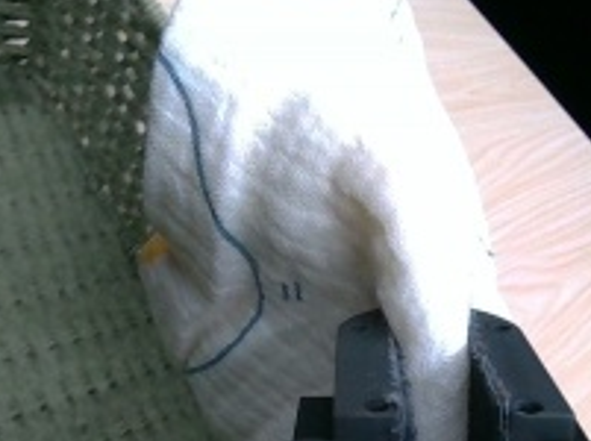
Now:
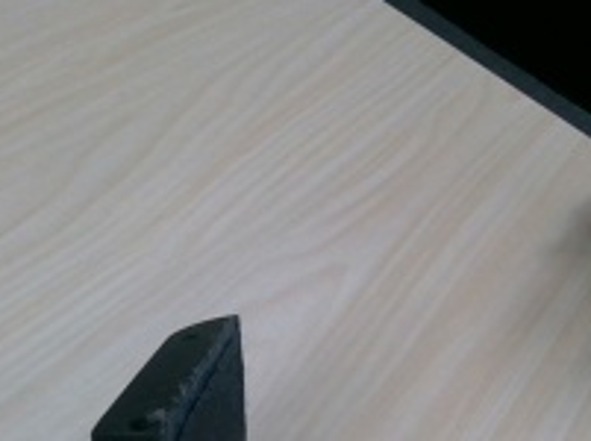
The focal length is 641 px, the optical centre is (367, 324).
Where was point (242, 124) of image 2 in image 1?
[508, 180]
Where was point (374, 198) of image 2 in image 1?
[577, 253]
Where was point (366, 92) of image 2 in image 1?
[573, 187]
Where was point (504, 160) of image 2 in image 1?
out of view
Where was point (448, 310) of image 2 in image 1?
out of view
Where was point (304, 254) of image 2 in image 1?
[540, 269]
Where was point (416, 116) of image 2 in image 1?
out of view
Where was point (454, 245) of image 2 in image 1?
out of view
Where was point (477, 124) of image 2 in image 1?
out of view
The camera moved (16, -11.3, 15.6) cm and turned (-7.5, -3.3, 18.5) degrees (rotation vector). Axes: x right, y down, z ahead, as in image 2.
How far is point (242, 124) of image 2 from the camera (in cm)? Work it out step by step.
In image 1: (508, 180)
Lens distortion: small
With the camera's turn undone = (508, 180) rotated by (7.5, 3.3, -18.5) degrees = (483, 41)
Parallax in x = 483 − 242 = 241 px
Pixels from centre = 483 − 367 = 116 px
Depth = (focal length × move right − pixels from centre × move ahead) / parallax = (641 × 16 − 116 × 15.6) / 241 = (10256 − 1809.6) / 241 = 8446.4 / 241 = 35.0 cm
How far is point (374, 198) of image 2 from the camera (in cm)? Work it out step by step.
In image 1: (577, 253)
Lens distortion: small
With the camera's turn undone = (577, 253) rotated by (7.5, 3.3, -18.5) degrees = (576, 92)
Parallax in x = 576 − 374 = 202 px
Pixels from centre = 576 − 367 = 209 px
Depth = (focal length × move right − pixels from centre × move ahead) / parallax = (641 × 16 − 209 × 15.6) / 202 = (10256 − 3260.4) / 202 = 6995.6 / 202 = 34.6 cm
